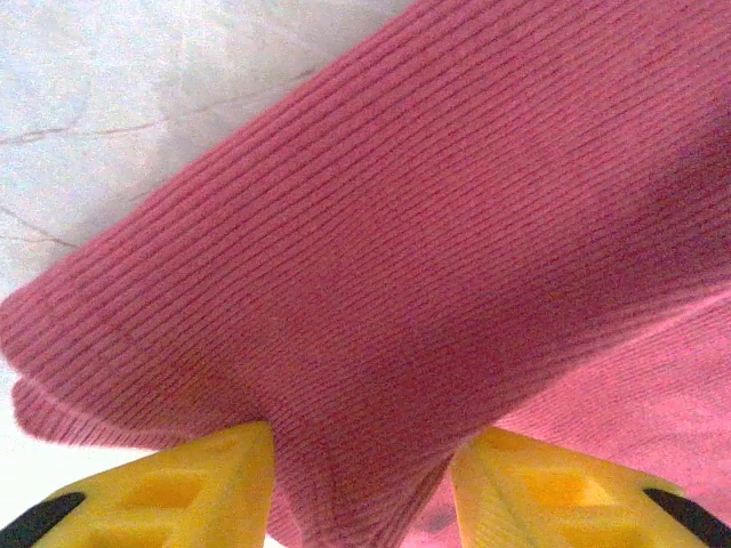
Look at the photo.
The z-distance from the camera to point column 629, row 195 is 73 mm.
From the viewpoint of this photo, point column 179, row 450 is 76 mm away.
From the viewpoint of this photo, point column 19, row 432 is 98 mm away.
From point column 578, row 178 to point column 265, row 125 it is 49 mm.
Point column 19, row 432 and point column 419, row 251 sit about 96 mm from each other.
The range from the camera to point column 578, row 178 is 71 mm.
